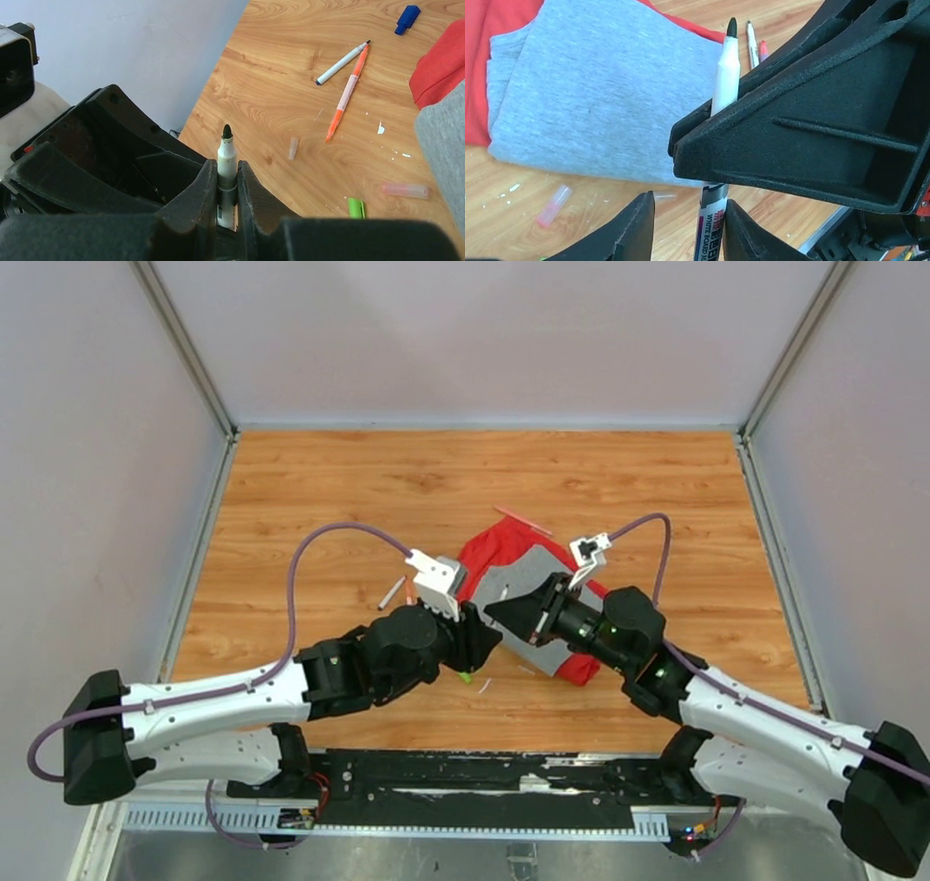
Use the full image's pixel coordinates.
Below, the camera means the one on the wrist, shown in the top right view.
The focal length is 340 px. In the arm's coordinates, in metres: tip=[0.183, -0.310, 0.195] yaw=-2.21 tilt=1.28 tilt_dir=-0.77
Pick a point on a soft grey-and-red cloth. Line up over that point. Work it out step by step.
Soft grey-and-red cloth: at (596, 81)
Going straight down, the gripper lands at: (686, 204)
Offset right in the image ≈ -0.035 m
Offset up in the image ≈ 0.141 m
Image right, in the arm's axes = (cos(yaw), sin(yaw)) = (cos(-2.21), sin(-2.21)) = (-0.597, -0.803)
Image up, in the arm's axes = (-sin(yaw), cos(yaw)) = (0.803, -0.597)
Move = offset right × image right + offset up × image up = -0.035 × (-0.597, -0.803) + 0.141 × (0.803, -0.597) = (0.134, -0.056) m
Goal = tip + move = (0.183, -0.310) + (0.134, -0.056) = (0.317, -0.366) m
Length of the move = √(0.134² + (-0.056)²) = 0.145 m
Lined up already (within 0.02 m)? 0.145 ≥ 0.02, so no
